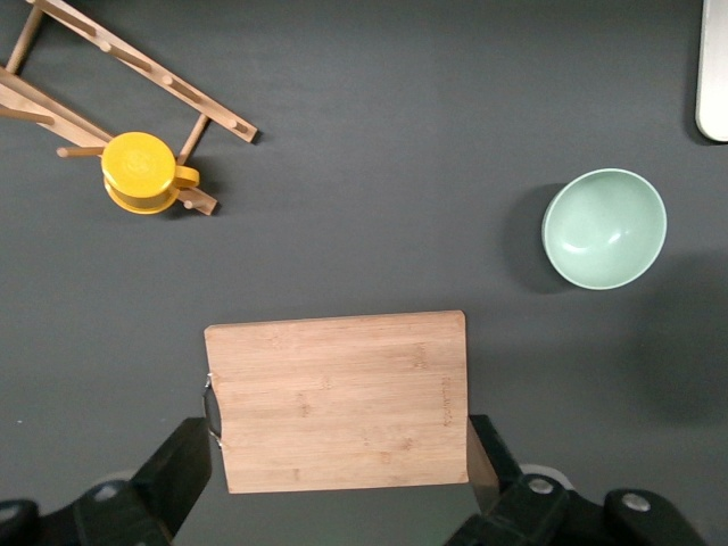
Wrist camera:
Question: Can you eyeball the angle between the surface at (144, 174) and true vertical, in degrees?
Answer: 63

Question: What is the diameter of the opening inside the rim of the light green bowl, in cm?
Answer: 12

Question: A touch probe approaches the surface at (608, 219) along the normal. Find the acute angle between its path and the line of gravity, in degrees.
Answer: 21

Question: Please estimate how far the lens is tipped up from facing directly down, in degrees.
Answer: 10

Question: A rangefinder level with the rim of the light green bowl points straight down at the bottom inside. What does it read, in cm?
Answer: 4

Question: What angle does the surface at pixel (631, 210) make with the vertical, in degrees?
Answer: 44

